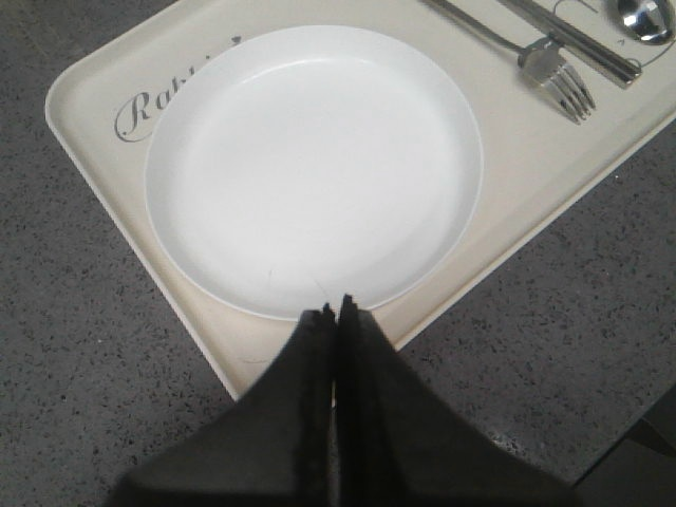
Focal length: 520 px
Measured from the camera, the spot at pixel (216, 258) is 28.1 cm away.
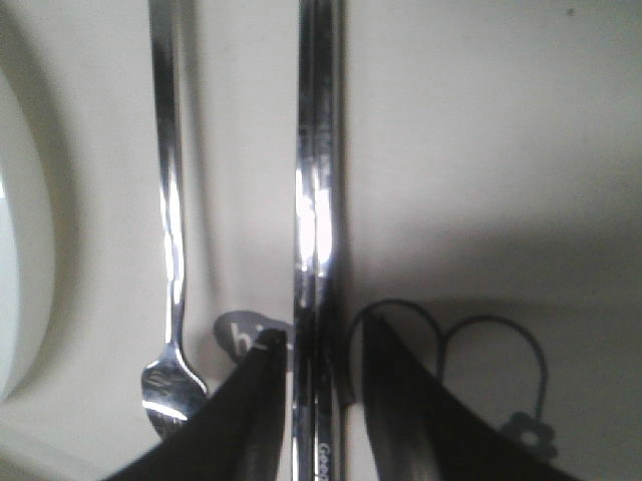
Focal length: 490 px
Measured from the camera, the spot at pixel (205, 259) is 14.4 cm away.
